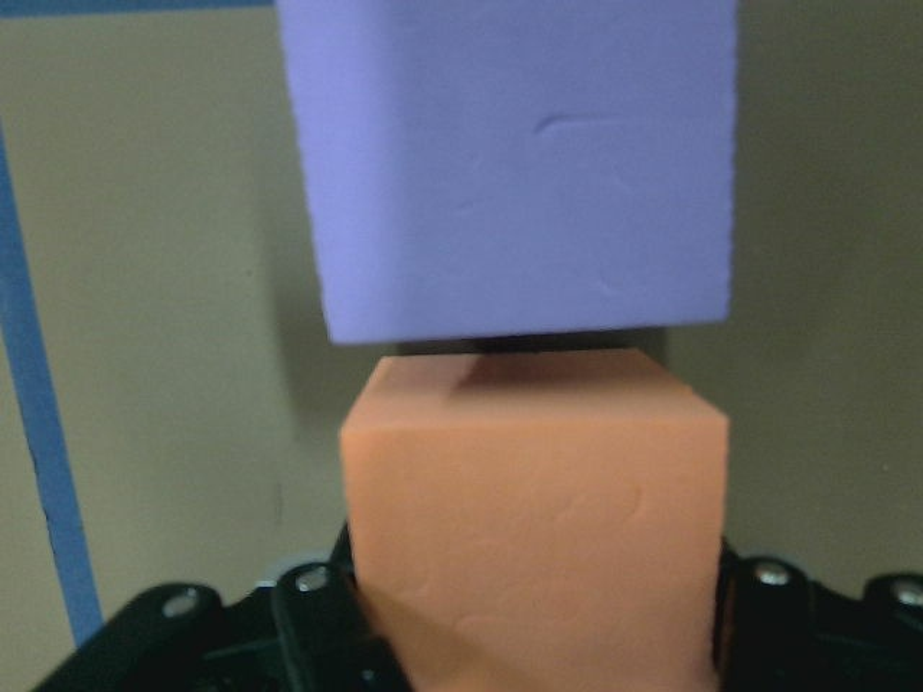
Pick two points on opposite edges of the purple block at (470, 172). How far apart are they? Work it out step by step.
Physical size ≈ 6.1 cm
Edge pixels: (305, 172), (733, 172)
Size in pixels = 733 - 305 = 428 px
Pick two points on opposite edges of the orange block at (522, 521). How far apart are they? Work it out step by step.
Physical size ≈ 6.0 cm
Edge pixels: (349, 521), (723, 521)
Size in pixels = 723 - 349 = 374 px
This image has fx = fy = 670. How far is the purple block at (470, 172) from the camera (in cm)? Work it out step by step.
Depth = focal length × physical size / size in pixels = 670 × 6.1 / 428 = 9.5 cm
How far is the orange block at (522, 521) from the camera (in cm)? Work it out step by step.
Depth = focal length × physical size / size in pixels = 670 × 6.0 / 374 = 10.7 cm
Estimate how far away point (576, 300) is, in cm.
10.0
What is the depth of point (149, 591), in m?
0.109
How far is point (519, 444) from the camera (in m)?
0.107
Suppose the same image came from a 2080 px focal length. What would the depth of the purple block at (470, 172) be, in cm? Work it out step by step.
Depth = focal length × physical size / size in pixels = 2080 × 6.1 / 428 = 29.6 cm
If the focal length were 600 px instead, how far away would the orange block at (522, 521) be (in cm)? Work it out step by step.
Depth = focal length × physical size / size in pixels = 600 × 6.0 / 374 = 9.6 cm
